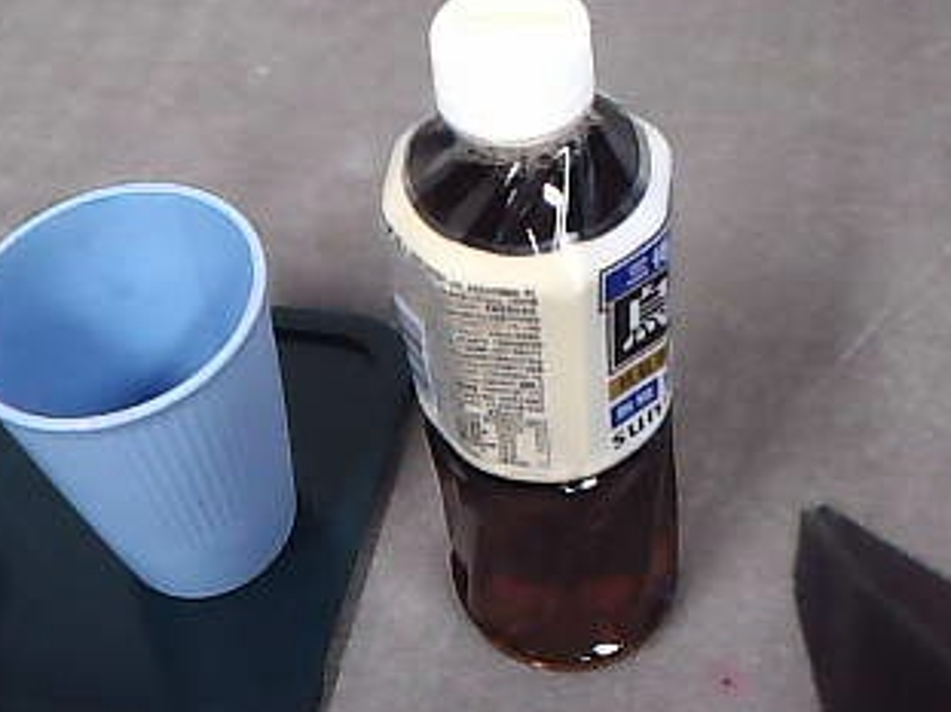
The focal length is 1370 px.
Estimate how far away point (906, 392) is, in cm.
42.9
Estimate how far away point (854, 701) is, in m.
0.109
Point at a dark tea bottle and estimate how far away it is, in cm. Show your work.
Position in the image: (545, 374)
Edge pixels: (401, 325), (670, 319)
Size in the image = √((670 - 401)² + (325 - 319)²) = 269 px
Real size ≈ 5.7 cm
Depth = focal length · real size / size in the image = 1370 · 5.7 / 269 = 29.0 cm
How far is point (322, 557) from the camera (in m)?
0.413
